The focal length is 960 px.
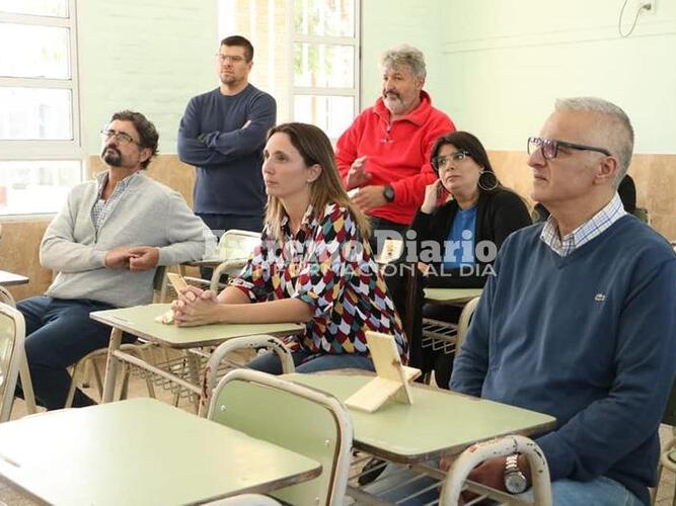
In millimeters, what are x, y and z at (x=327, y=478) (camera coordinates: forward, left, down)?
(1711, 18, 402)

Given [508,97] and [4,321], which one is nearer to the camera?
[4,321]

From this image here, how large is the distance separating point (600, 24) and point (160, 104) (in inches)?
117

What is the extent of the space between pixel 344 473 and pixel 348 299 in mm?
1310

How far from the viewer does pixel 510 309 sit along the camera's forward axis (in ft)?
7.28

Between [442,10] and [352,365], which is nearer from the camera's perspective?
[352,365]

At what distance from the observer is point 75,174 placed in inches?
244

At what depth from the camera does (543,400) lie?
2.05 meters

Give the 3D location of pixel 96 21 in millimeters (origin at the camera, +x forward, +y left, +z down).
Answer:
(6013, 1507, -1447)

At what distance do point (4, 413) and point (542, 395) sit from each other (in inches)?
56.4

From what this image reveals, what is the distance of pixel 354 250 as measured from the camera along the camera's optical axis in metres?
2.96

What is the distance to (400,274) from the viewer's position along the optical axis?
3.59 meters

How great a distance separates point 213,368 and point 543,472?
1062 millimetres

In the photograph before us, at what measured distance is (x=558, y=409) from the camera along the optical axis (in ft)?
6.65

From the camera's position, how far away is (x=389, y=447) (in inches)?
66.0

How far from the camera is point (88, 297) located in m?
3.85

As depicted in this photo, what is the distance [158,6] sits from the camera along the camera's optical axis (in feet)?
20.5

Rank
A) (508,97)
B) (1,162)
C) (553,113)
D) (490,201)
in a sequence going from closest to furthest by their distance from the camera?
(553,113) → (490,201) → (1,162) → (508,97)

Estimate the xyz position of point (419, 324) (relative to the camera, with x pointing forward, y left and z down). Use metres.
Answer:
(3.59, -0.30, 0.27)

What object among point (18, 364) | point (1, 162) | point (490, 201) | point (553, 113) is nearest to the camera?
point (553, 113)

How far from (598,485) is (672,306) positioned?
391mm

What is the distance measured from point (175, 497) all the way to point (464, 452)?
0.50 m

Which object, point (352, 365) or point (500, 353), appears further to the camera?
point (352, 365)
